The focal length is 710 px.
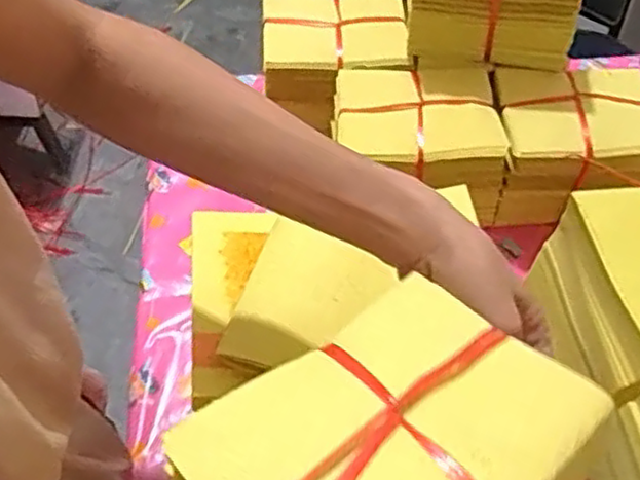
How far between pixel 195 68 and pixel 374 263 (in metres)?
0.214

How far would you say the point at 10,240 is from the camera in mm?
315

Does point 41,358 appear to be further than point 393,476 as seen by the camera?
Yes

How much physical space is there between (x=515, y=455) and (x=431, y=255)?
0.119 m

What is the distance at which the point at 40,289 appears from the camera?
0.334 m

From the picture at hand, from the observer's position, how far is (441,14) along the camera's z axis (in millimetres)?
678

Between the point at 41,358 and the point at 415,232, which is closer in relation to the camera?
the point at 41,358

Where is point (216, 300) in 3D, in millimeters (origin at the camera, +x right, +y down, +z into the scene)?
(-75, 43, 527)

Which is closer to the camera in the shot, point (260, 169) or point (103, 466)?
point (260, 169)

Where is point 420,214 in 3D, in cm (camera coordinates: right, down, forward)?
(5.5, -1.5, 38.4)

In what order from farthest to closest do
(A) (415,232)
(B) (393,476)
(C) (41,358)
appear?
(A) (415,232) > (C) (41,358) > (B) (393,476)

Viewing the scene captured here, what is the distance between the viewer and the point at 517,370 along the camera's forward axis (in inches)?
13.17

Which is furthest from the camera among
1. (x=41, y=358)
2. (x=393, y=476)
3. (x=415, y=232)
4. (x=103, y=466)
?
(x=103, y=466)

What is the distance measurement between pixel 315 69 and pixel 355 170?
37.6 cm

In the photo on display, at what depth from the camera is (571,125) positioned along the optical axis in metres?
0.694

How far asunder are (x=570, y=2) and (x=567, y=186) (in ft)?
0.579

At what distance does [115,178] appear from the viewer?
5.895 ft

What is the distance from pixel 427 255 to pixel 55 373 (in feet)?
0.645

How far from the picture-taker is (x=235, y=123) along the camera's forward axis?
392mm

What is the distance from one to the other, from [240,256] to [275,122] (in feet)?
0.615

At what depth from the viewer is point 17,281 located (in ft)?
1.061

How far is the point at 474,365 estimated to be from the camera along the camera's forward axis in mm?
336

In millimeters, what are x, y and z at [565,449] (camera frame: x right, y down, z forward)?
(101, 85, 298)
